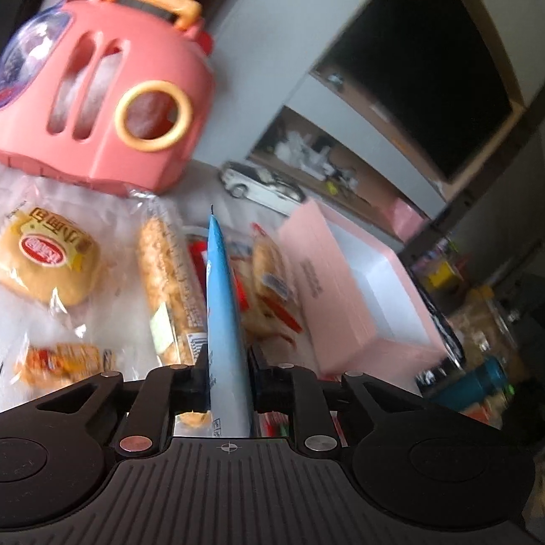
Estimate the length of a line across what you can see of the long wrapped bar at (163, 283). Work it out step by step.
Physical size ≈ 3.4 cm
Endpoints: (144, 287), (196, 277)
Size in pixels = √((196 − 144)² + (287 − 277)²) = 53 px
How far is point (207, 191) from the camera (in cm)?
35.0
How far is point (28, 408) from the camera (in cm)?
6.4
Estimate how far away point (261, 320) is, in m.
0.229
